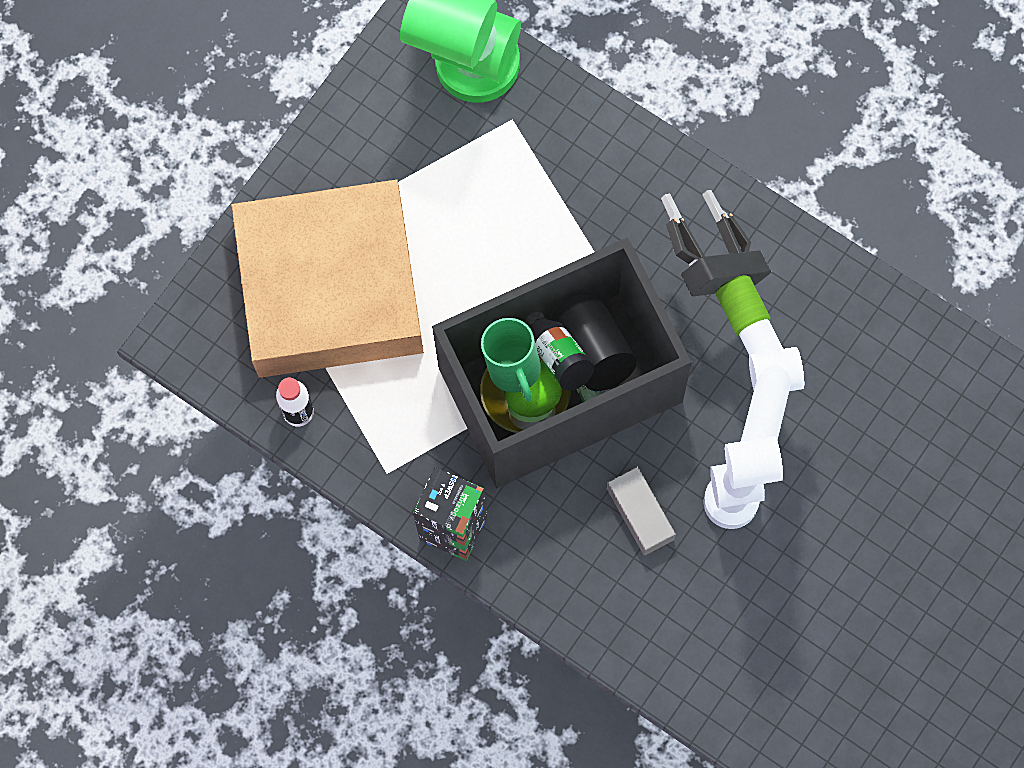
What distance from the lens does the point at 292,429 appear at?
3.55 metres

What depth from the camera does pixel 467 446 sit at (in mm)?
3543

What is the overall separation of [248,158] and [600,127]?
1131 mm

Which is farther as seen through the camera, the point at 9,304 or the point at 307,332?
the point at 9,304

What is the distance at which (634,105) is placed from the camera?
367.7 centimetres

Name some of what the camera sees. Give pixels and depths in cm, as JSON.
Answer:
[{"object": "box", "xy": [450, 513], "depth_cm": 332.3}]

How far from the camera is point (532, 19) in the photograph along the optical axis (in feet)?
15.33

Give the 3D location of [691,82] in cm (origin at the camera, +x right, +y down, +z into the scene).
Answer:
(34.1, -57.3, 463.6)

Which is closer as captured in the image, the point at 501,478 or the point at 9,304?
the point at 501,478

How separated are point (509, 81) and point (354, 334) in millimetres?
471

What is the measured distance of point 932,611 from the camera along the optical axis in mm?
3473

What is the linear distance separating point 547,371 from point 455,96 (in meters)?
0.49

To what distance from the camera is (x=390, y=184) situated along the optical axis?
139.78 inches

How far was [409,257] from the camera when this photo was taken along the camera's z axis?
3.56 metres

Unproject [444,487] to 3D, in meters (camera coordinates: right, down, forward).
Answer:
(-0.092, 0.141, 3.332)

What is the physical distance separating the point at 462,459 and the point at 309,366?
0.26 m

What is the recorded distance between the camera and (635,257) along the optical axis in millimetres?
3384

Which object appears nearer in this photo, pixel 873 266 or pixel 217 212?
pixel 873 266
